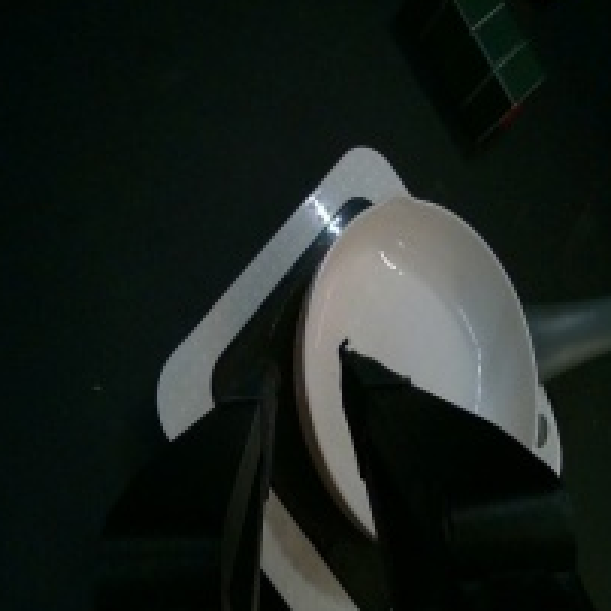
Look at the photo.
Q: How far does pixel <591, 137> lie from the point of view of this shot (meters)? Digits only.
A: 0.30
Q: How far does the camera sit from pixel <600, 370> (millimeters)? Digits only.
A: 269
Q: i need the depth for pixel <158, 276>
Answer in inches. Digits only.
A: 8
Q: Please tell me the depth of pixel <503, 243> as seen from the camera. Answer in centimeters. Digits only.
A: 26
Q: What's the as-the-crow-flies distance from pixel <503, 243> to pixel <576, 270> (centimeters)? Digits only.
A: 5
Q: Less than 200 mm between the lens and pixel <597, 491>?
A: No
